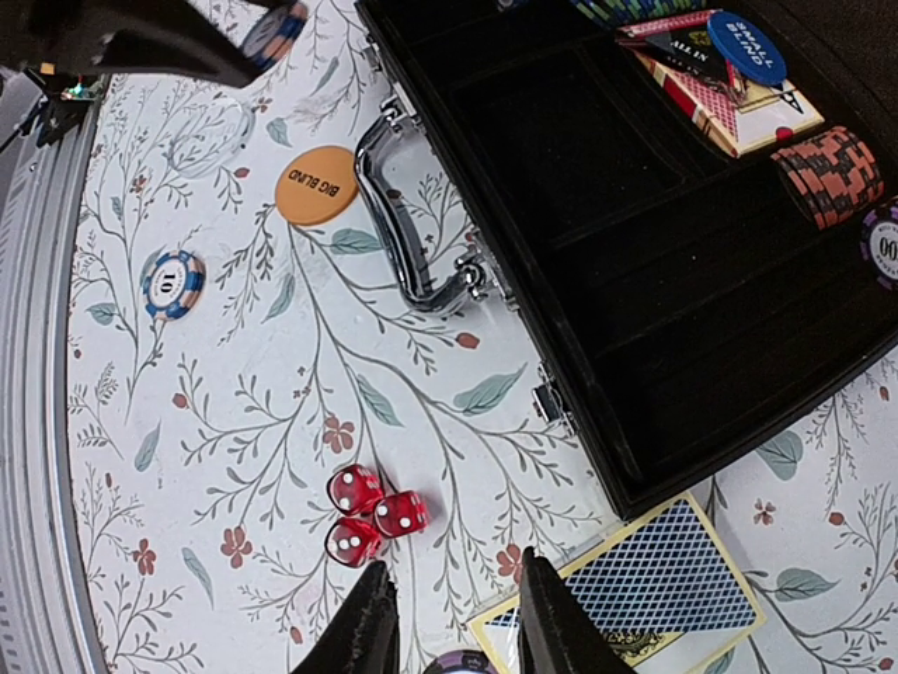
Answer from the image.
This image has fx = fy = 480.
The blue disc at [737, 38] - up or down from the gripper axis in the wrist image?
up

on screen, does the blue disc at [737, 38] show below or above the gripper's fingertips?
above

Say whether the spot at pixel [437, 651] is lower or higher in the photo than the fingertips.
lower

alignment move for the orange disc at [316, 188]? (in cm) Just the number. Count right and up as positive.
(-6.9, +5.6)

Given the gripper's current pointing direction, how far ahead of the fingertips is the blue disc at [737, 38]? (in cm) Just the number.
15.6

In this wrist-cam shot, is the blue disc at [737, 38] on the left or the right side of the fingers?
right

